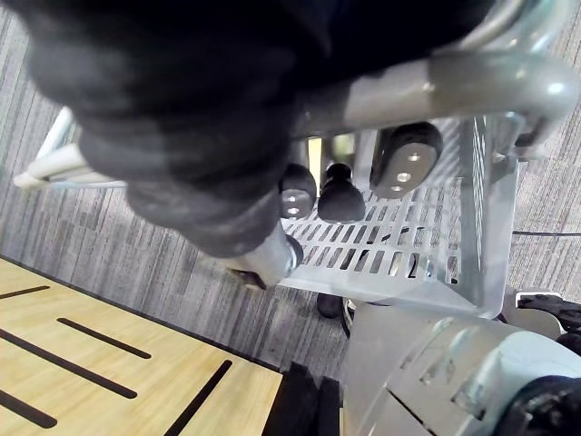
Along the viewing direction, how far away is the basket seen at [399, 254]? A rough figure will do.
Approximately 223 mm.
What is the depth value of the spot at pixel [197, 374]? A rough figure will do.
Somewhere near 549 mm.
Would the spot at pixel [278, 152] be farther from the viewpoint than the spot at pixel [400, 391]? Return a boolean.
false
